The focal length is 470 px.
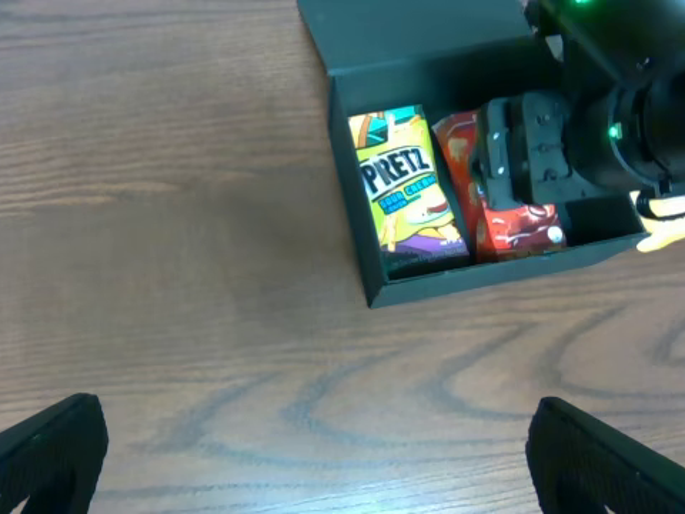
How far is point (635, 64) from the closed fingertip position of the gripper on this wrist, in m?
0.184

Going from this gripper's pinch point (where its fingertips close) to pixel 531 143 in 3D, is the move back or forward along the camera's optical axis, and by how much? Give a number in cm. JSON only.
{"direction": "forward", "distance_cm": 17.6}

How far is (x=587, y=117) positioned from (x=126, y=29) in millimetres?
454

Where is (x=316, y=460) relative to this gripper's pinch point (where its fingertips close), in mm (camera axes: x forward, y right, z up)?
(264, -14, -125)

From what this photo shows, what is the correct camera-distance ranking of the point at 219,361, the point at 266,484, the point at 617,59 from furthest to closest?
the point at 219,361, the point at 266,484, the point at 617,59

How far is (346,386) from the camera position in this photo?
0.377 metres

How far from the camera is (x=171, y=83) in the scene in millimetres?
456

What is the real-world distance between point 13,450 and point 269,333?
1.059 feet

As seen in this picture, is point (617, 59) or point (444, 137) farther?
point (444, 137)

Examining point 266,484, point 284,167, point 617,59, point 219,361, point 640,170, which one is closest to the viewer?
point 617,59

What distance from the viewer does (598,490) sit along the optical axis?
0.076 metres

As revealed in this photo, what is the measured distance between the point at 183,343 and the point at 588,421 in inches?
13.74

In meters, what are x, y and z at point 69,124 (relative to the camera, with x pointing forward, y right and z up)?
(0.436, -0.269, 0.130)

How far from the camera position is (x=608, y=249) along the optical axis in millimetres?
354

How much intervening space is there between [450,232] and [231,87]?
0.258 metres

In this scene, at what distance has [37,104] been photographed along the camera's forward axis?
44.2 cm

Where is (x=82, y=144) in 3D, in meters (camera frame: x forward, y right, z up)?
(0.430, -0.252, 0.108)

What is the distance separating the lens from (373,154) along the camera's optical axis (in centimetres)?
40.5

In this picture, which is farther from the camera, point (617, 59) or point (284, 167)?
point (284, 167)

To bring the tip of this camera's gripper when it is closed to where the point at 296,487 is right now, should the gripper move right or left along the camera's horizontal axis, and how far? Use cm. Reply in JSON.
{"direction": "left", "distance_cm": 2.9}

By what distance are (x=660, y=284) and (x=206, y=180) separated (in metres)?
0.413

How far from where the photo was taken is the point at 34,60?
1.500 feet

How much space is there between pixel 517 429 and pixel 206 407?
248 mm

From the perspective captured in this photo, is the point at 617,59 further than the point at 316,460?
No

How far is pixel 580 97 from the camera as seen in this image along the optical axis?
0.256 metres

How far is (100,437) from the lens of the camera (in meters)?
0.094

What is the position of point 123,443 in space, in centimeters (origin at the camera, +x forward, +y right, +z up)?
(35.5, -17.4, -14.8)
